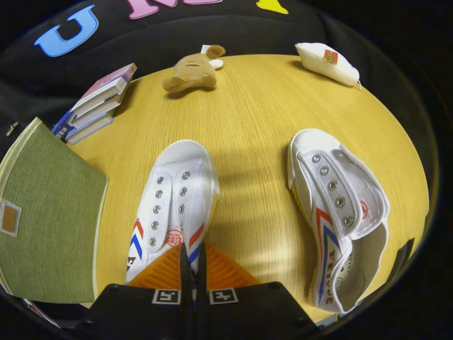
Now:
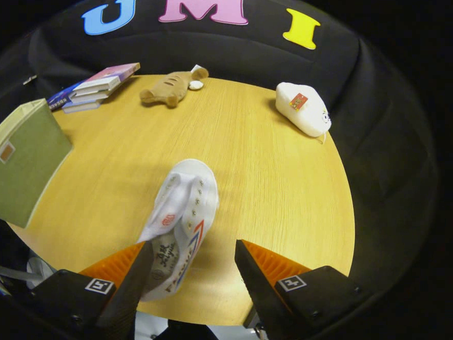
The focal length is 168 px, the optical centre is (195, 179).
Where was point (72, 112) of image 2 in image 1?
[81, 139]
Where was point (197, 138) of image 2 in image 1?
[273, 109]
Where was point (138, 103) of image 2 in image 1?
[165, 97]
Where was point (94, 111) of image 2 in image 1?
[109, 127]
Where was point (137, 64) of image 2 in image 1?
[133, 65]
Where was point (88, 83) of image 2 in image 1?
[87, 97]
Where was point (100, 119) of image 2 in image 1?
[125, 132]
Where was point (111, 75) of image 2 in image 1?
[111, 80]
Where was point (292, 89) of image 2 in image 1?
[314, 47]
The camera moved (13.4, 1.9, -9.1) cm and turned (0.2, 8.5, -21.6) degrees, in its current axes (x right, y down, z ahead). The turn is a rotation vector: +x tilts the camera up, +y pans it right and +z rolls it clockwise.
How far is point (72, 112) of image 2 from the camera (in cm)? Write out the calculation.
Match in image 1: (81, 139)
Lens distortion: too large to triangulate
Depth by eye ≈ 44.2 cm
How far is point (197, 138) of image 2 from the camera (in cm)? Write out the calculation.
Match in image 1: (273, 109)
Lens distortion: too large to triangulate
Depth by eye ≈ 35.4 cm
